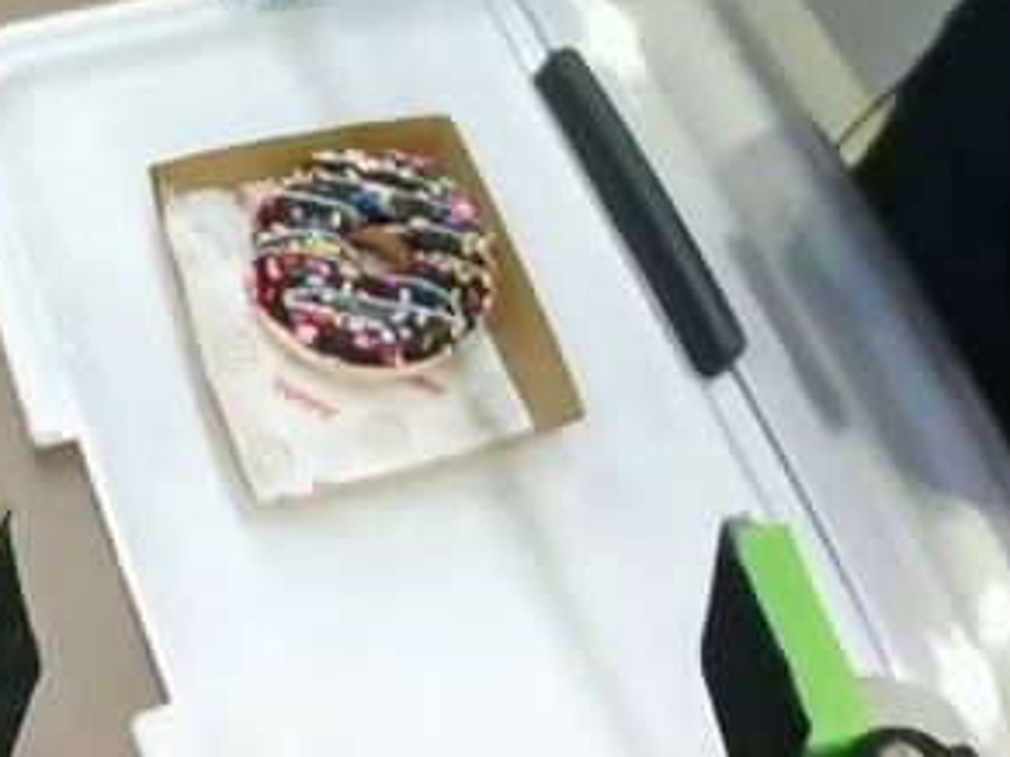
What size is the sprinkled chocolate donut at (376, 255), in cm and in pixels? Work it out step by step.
Physical span: about 8.9 cm
Edge pixels: (256, 249), (491, 267)
Span in pixels = sqrt((491 - 256)^2 + (267 - 249)^2) = 236 px
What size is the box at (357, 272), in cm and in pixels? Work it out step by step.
Physical span: about 13.9 cm
Edge pixels: (317, 128), (414, 469)
Span in pixels = sqrt((414 - 317)^2 + (469 - 128)^2) = 355 px
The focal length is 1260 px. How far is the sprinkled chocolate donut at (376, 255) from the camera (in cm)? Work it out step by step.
Distance = focal length * physical span / span in pixels = 1260 * 8.9 / 236 = 47.5 cm
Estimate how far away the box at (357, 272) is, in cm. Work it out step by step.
Distance = focal length * physical span / span in pixels = 1260 * 13.9 / 355 = 49.3 cm
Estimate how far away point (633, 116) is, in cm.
32.9
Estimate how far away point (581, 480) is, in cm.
46.7
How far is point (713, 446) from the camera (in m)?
0.486
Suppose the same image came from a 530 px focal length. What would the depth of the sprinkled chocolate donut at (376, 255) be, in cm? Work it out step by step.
Distance = focal length * physical span / span in pixels = 530 * 8.9 / 236 = 20.0 cm
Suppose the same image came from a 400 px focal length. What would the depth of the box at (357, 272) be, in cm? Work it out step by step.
Distance = focal length * physical span / span in pixels = 400 * 13.9 / 355 = 15.7 cm
